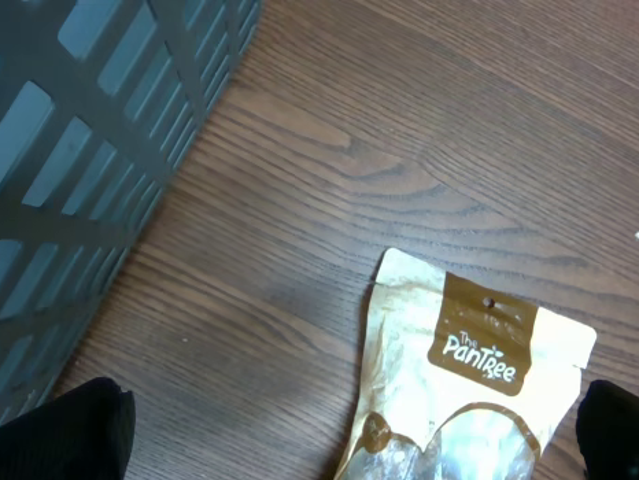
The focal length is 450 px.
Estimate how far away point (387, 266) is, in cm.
29.3
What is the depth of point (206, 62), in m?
0.20
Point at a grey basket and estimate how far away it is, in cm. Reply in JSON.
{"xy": [59, 89], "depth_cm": 11.2}
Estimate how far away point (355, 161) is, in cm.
29.8
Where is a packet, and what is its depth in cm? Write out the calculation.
Location: (477, 357)
Endpoints: (362, 370), (557, 423)
Apparent span = sqrt((557 - 362)^2 + (423 - 370)^2) = 202 px
True span ≈ 13.3 cm
Depth = focal length * true span / apparent span = 450 * 13.3 / 202 = 29.6 cm
